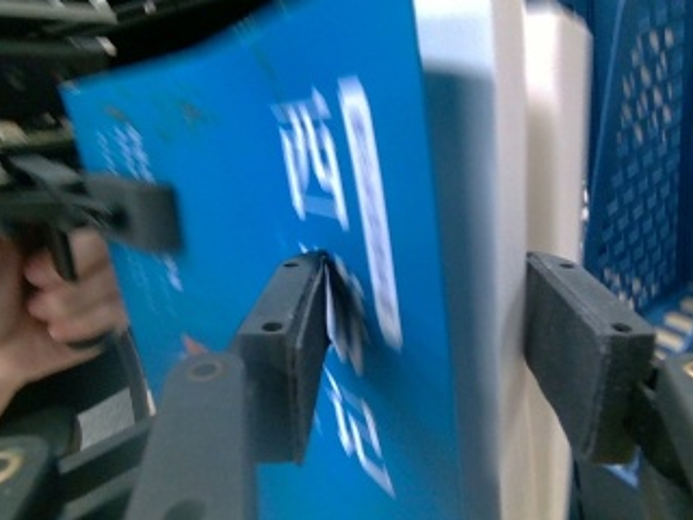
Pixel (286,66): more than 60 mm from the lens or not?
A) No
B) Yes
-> B
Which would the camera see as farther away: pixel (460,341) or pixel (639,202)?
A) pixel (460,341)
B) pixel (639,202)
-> B
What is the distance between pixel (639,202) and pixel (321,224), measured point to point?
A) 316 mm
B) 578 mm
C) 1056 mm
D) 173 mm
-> A
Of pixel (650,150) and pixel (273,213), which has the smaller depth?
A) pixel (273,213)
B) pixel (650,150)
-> A
